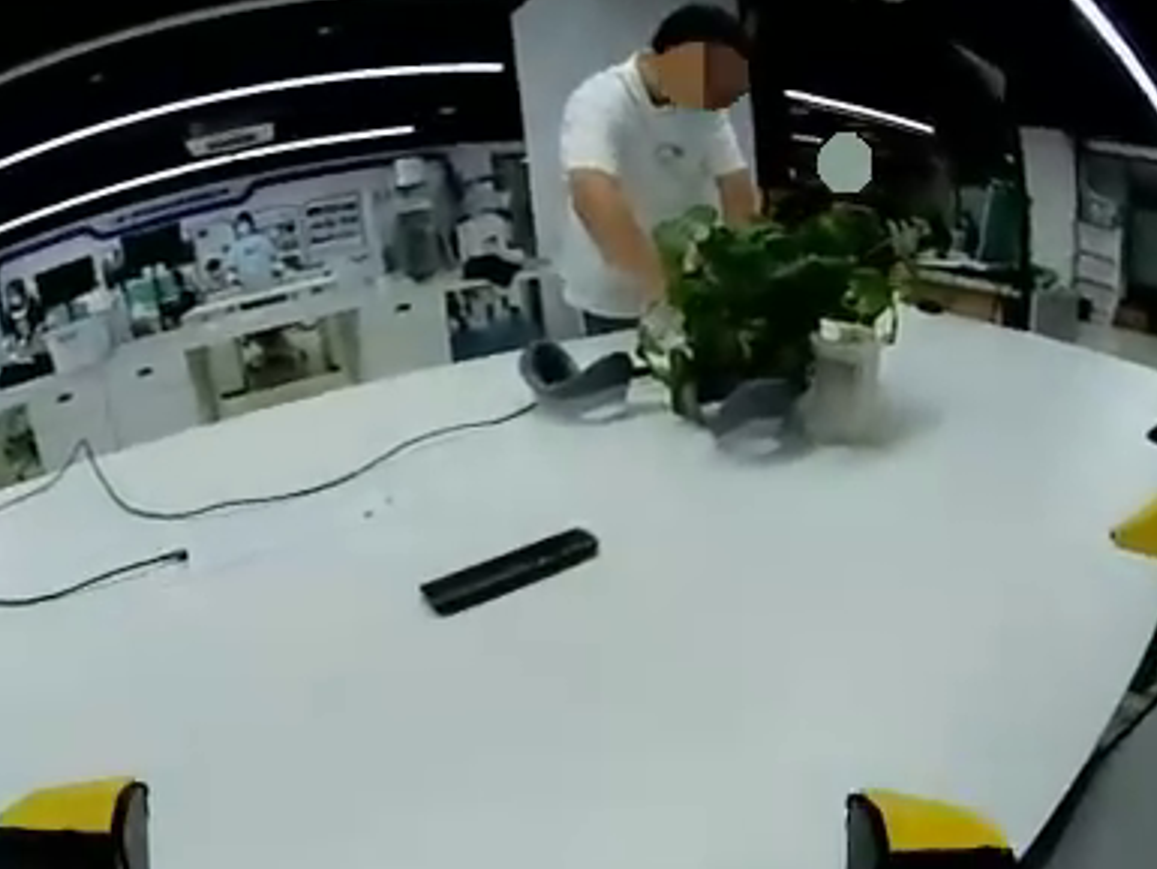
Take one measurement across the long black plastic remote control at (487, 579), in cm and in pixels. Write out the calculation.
Physical span ≈ 14.8 cm
Opposite edges: (426, 603), (595, 540)
Span in pixels = √((595 − 426)² + (603 − 540)²) = 180 px
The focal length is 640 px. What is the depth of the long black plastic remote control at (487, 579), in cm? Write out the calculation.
Depth = focal length × physical span ÷ span in pixels = 640 × 14.8 ÷ 180 = 52.6 cm
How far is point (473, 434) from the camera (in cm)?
82.9
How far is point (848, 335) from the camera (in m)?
0.615
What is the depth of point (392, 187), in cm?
448.7
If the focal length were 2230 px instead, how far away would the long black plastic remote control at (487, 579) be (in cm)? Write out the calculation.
Depth = focal length × physical span ÷ span in pixels = 2230 × 14.8 ÷ 180 = 183.4 cm
